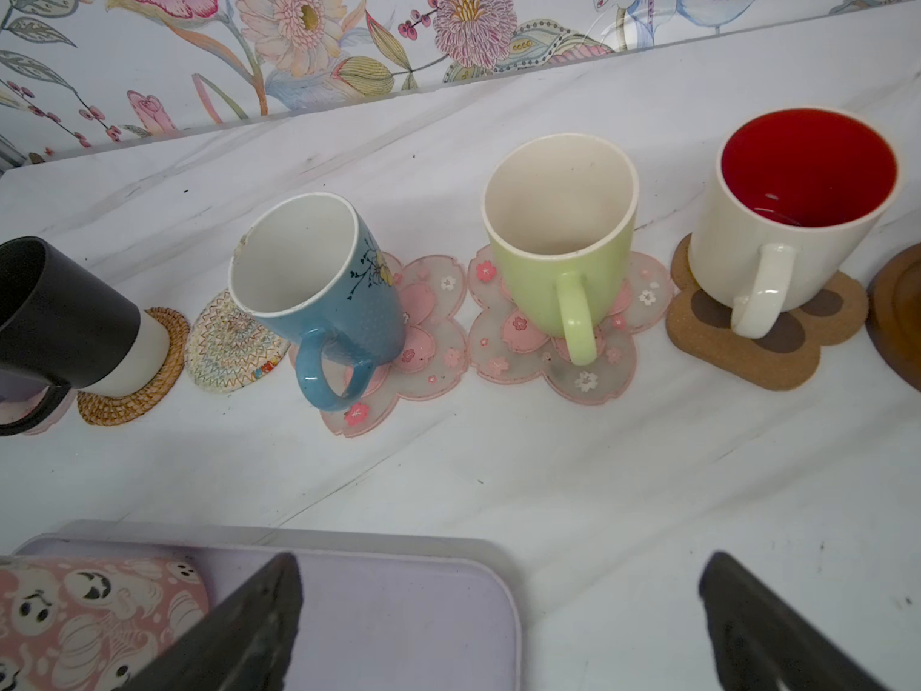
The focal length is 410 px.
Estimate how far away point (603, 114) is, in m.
0.384
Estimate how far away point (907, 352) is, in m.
0.234
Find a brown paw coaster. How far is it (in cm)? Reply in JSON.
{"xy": [776, 362], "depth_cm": 25.1}
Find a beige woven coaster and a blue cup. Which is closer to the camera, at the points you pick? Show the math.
Beige woven coaster: at (102, 410), depth ≈ 34.9 cm
Blue cup: at (340, 286), depth ≈ 22.5 cm
Compare the depths: 22.5 < 34.9
Closer to the camera: blue cup
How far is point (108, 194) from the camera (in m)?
0.496
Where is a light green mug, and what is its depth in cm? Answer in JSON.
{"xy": [562, 190], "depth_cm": 25.6}
